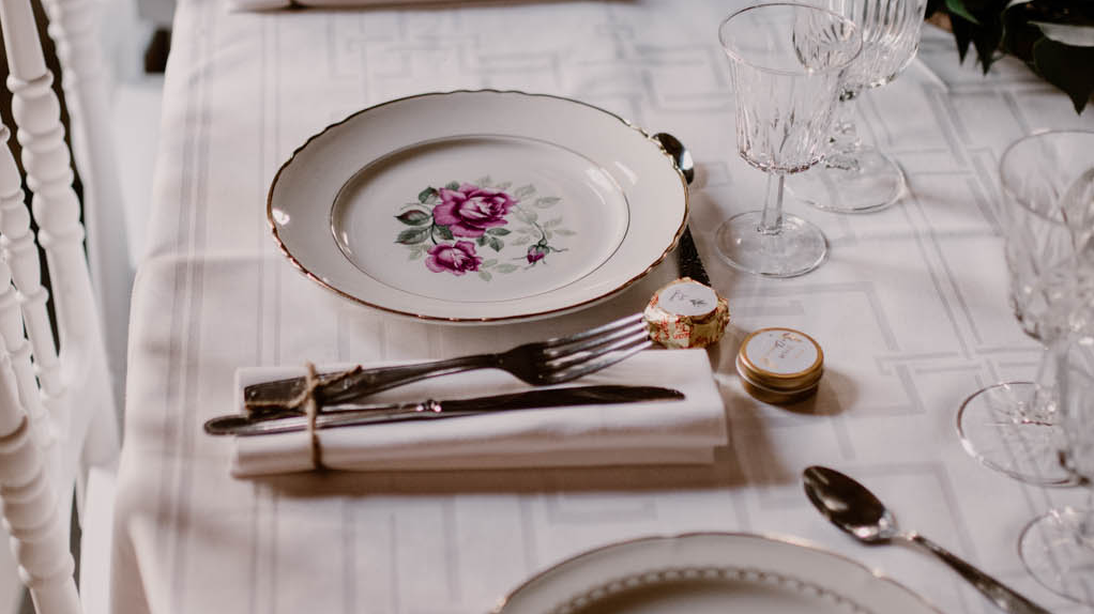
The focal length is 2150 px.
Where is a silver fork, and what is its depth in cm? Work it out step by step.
Pixel: (514, 361)
Endpoints: (206, 420), (647, 339)
Apparent size = sqrt((647 - 206)^2 + (420 - 339)^2) = 448 px
Real size: about 21.9 cm
Depth = focal length * real size / apparent size = 2150 * 21.9 / 448 = 105.1 cm
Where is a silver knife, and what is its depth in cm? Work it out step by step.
Pixel: (445, 408)
Endpoints: (206, 425), (681, 390)
Apparent size = sqrt((681 - 206)^2 + (425 - 390)^2) = 476 px
Real size: about 22.6 cm
Depth = focal length * real size / apparent size = 2150 * 22.6 / 476 = 102.1 cm
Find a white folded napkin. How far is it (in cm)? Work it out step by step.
Pixel: (507, 427)
Endpoints: (233, 444), (722, 410)
Apparent size = sqrt((722 - 233)^2 + (444 - 410)^2) = 490 px
Real size: about 23.0 cm
Depth = focal length * real size / apparent size = 2150 * 23.0 / 490 = 100.9 cm
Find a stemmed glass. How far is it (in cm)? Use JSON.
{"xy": [1068, 275], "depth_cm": 97.9}
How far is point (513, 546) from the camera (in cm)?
98.4
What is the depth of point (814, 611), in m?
0.937
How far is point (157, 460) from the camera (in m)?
1.018
